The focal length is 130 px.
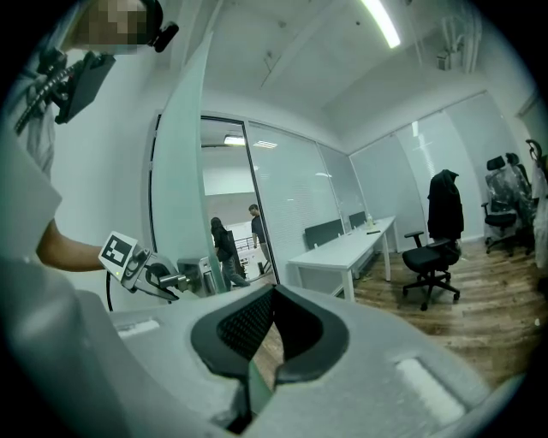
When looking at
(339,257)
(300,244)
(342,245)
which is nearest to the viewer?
(339,257)

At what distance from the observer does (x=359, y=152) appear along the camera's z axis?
2.43 m

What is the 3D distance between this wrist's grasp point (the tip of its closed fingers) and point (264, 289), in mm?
12

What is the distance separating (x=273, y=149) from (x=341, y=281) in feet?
6.32

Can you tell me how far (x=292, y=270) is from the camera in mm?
1211

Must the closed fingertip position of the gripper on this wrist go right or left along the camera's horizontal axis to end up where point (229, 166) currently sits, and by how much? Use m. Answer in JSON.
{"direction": "left", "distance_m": 0.417}

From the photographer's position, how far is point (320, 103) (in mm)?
2364

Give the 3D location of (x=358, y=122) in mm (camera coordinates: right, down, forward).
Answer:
(1840, -2149, 2217)

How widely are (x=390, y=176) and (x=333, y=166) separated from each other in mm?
1264

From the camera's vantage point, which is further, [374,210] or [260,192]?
[374,210]

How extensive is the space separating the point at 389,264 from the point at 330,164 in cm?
178.0

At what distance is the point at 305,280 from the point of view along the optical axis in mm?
1224

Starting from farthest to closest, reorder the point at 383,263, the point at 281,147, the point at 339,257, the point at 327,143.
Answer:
the point at 327,143 → the point at 383,263 → the point at 281,147 → the point at 339,257

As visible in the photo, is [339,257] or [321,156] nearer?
[339,257]

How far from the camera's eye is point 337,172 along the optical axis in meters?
2.10

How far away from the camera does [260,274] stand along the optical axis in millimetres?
1050

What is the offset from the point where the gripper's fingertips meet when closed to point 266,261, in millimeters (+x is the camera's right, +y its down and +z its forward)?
(-81, 333, 996)

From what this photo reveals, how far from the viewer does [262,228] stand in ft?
3.75

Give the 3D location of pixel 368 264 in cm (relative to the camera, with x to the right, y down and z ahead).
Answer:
(171.4, 87.8, 202.5)

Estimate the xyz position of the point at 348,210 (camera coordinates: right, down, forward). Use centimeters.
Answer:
(120.1, -13.2, 200.2)

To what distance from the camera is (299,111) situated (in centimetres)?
194.3

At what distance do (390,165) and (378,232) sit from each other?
5.870ft

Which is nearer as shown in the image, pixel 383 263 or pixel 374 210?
pixel 383 263

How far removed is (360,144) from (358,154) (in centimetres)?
23.8

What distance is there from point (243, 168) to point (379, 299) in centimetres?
201.6

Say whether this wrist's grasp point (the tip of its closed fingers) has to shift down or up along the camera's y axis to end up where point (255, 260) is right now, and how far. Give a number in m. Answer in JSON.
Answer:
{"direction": "down", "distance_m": 0.309}

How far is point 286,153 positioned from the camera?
4.930 ft
